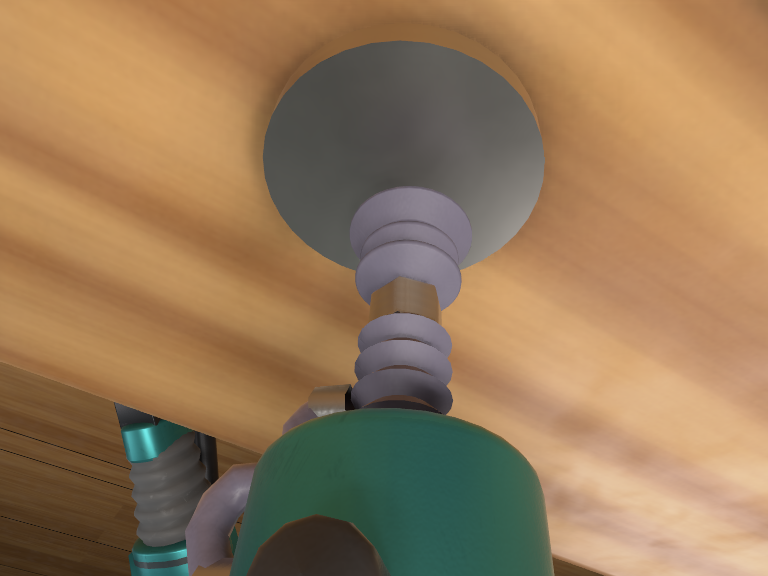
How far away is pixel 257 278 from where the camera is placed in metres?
0.167

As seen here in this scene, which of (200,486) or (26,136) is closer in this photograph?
(26,136)

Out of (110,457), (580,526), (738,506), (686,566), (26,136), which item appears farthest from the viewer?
(110,457)

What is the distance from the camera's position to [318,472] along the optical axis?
68 mm

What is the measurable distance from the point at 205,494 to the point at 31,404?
5.874ft

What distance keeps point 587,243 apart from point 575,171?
0.073 feet

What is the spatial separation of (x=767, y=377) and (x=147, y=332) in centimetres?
18.8

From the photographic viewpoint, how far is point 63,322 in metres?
0.186

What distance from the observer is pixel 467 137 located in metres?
0.123

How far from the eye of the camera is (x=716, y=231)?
14.6 centimetres

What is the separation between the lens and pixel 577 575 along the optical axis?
217.6cm

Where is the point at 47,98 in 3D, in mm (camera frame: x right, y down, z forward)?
(-73, -41, 132)

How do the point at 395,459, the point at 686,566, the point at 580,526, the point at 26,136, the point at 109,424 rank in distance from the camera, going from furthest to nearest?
the point at 109,424, the point at 686,566, the point at 580,526, the point at 26,136, the point at 395,459

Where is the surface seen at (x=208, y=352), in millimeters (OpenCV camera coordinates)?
(-55, 20, 192)

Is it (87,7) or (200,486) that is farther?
(200,486)

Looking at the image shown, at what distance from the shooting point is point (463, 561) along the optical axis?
0.198 feet

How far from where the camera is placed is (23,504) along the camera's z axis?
206.0cm

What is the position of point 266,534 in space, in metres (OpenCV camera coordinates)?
(-0.013, 0.027, 0.067)

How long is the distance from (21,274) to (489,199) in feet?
0.434

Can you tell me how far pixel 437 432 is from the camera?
7.0cm

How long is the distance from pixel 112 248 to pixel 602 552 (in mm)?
245

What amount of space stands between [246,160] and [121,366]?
3.87 inches

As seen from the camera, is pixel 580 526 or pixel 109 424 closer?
pixel 580 526
